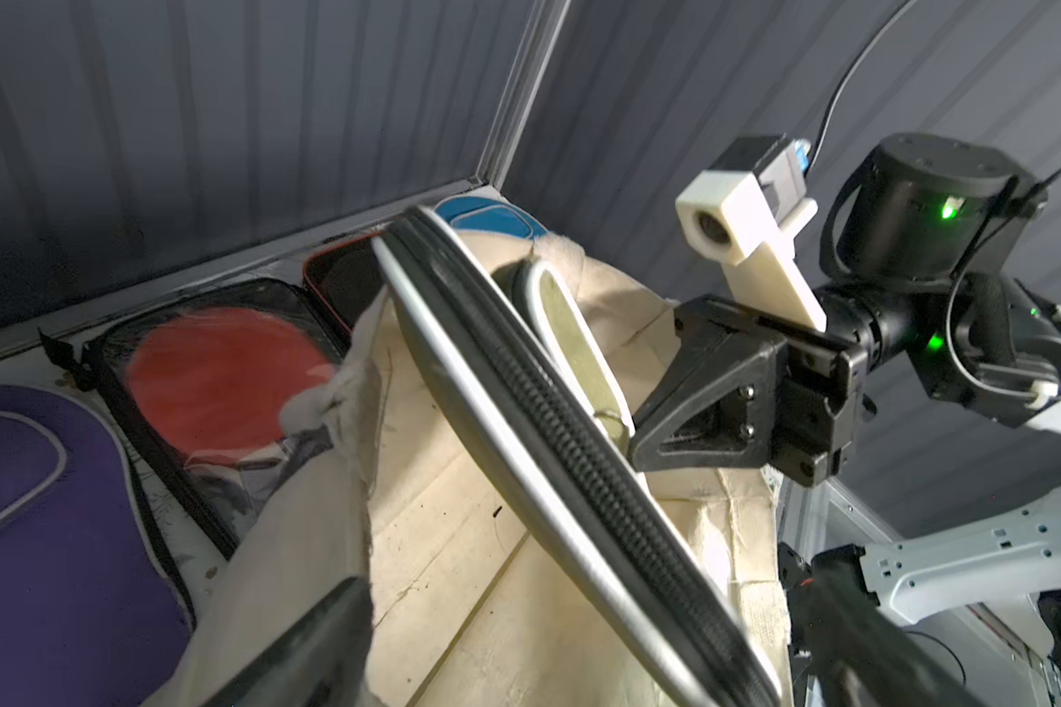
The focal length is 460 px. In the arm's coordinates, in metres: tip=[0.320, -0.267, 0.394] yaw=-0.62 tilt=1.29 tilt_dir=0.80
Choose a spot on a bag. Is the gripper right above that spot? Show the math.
Bag: at (61, 617)
Going straight down, the gripper lands at: (587, 595)
Gap right in the picture ~ -0.214 m
Gap up in the picture ~ 0.062 m (measured in the arm's xy plane; from this camera angle, the point appears below the landing spot)
Picture right, in the arm's axes = (cos(yaw), sin(yaw)) = (cos(-0.62), sin(-0.62)) = (0.814, -0.581)
Picture up, in the arm's axes = (-sin(yaw), cos(yaw)) = (0.581, 0.814)
Move = gap right * picture right + gap up * picture up = -0.214 * (0.814, -0.581) + 0.062 * (0.581, 0.814) = (-0.138, 0.175) m
Target = tip + move = (0.320, -0.267) + (-0.138, 0.175) = (0.182, -0.092) m
Length of the move = sqrt((-0.138)**2 + 0.175**2) = 0.223 m
Lined up (within 0.02 m)? 0.223 >= 0.02, so no
